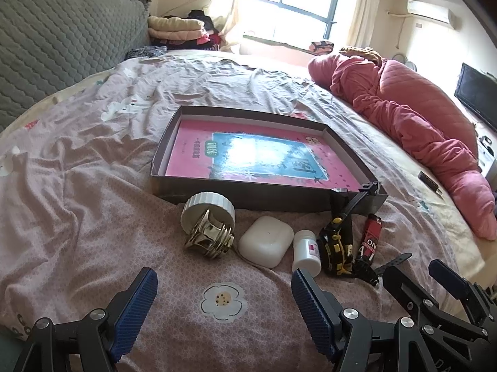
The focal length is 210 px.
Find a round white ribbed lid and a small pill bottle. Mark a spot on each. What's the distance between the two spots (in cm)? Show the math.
Round white ribbed lid: pixel (221, 207), depth ≈ 18.3 cm
Small pill bottle: pixel (305, 246), depth ≈ 18.6 cm
Difference in the image plane ≈ 8.5 cm
Depth difference = 18.6 − 18.3 = 0.3 cm
Total distance = √(difference in the image plane² + depth difference²) = √(8.5² + 0.3²) = 8.5 cm
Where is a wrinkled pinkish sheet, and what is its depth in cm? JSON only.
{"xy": [66, 221], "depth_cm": 18.2}
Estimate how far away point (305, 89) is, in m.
0.71
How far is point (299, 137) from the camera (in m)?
0.38
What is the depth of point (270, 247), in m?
0.19
